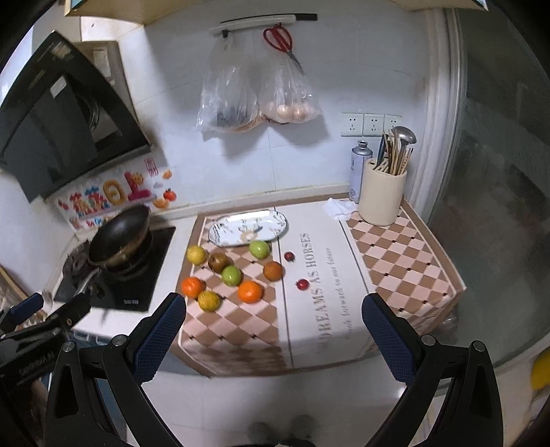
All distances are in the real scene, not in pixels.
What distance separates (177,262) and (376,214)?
0.706m

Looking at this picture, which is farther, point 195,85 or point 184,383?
point 184,383

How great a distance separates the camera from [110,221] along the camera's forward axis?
71.0cm

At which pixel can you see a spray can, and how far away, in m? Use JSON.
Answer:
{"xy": [359, 169], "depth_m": 0.698}

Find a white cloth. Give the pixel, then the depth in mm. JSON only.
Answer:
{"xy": [339, 208], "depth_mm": 771}

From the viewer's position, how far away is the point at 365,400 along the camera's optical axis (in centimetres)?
81.6

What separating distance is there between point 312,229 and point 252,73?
545 millimetres

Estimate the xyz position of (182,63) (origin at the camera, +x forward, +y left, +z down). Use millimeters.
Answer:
(469, 291, -543)

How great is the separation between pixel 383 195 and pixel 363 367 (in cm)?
97.8

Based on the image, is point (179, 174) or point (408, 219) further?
point (179, 174)

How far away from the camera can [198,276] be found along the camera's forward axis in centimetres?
63.0

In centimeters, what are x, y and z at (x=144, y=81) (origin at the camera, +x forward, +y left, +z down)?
(48.0, 43.7, -51.6)

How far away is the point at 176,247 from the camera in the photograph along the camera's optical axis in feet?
2.428

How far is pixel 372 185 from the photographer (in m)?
0.620

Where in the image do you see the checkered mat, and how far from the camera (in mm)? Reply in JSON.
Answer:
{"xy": [241, 323], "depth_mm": 502}

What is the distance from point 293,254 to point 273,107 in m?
0.448

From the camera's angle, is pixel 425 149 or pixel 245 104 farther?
pixel 425 149

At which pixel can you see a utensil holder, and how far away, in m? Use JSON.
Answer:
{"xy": [382, 196], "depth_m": 0.616}

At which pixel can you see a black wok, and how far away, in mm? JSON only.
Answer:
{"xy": [120, 234], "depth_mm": 722}

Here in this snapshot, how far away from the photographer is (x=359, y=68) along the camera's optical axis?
51.2 cm

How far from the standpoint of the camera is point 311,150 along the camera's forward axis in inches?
29.02

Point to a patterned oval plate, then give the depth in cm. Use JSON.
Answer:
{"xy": [248, 228], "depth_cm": 75.8}

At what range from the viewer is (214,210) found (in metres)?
0.872
